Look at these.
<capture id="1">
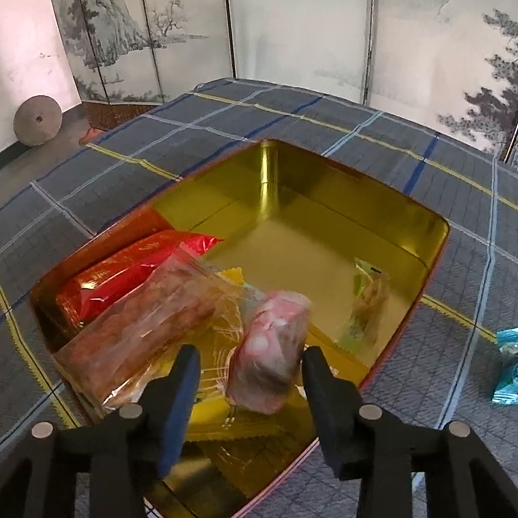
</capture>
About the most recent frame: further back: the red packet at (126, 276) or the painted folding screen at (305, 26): the painted folding screen
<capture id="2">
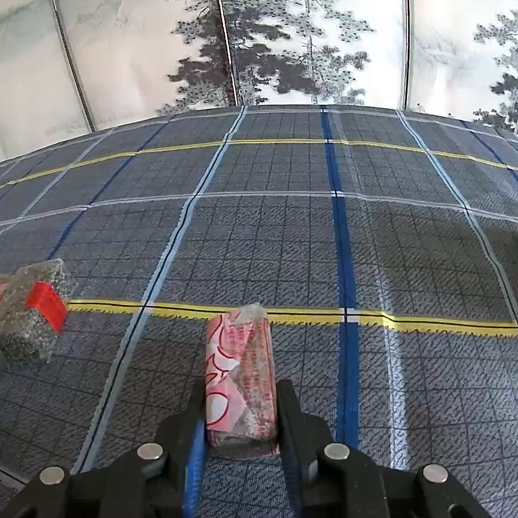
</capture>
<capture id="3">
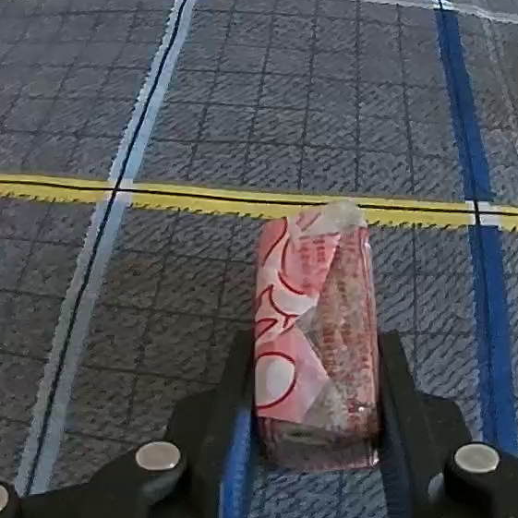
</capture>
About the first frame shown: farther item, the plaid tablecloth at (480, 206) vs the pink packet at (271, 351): the plaid tablecloth
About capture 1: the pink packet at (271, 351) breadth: 2.2 cm
